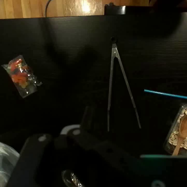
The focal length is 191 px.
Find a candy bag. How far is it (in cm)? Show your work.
Pixel: (20, 75)
Edge pixels: (12, 59), (33, 92)
Apparent span = sqrt((33 - 12)^2 + (92 - 59)^2) = 39 px
True span ≈ 14.0 cm
Depth = focal length * true span / apparent span = 191 * 14.0 / 39 = 68.6 cm
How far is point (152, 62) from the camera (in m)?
0.631
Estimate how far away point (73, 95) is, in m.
0.692
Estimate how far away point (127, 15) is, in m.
0.605
